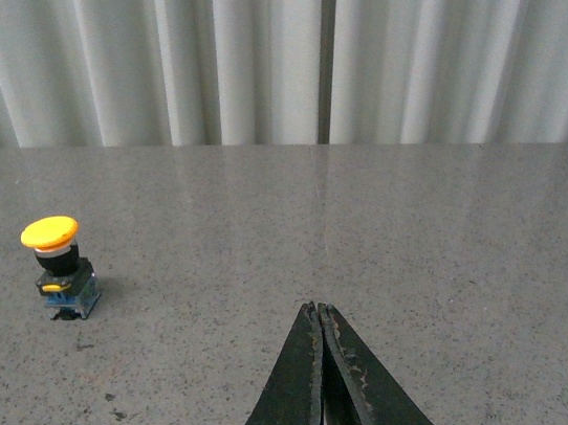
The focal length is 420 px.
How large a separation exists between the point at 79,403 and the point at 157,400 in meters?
0.05

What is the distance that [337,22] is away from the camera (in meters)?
0.60

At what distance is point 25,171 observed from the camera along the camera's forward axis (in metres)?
0.58

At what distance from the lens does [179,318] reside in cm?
32.4

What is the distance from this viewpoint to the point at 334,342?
81 millimetres

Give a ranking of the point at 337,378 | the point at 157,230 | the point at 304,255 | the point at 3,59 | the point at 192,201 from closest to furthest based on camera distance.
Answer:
1. the point at 337,378
2. the point at 304,255
3. the point at 157,230
4. the point at 192,201
5. the point at 3,59

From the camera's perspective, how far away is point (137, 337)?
306 millimetres

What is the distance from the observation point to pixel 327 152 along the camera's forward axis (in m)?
0.66

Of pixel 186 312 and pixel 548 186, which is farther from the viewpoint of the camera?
pixel 548 186

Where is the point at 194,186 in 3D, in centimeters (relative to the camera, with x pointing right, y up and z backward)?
(-11.6, 3.3, -53.7)

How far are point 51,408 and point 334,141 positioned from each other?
55.4cm

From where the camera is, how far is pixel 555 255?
0.41 m

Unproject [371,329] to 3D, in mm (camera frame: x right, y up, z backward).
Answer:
(66, -89, -316)

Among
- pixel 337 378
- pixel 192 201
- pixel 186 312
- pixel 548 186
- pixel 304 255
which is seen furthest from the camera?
pixel 548 186

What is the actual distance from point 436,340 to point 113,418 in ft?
0.74

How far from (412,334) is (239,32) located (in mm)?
497

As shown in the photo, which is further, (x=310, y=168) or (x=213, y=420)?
(x=310, y=168)

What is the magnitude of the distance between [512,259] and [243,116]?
1.460ft

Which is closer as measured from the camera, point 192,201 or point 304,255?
point 304,255

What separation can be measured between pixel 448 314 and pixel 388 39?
0.46m

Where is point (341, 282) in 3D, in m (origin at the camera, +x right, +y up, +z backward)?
(0.050, -0.061, -0.366)

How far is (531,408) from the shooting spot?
0.852 feet

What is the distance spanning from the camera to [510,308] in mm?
339
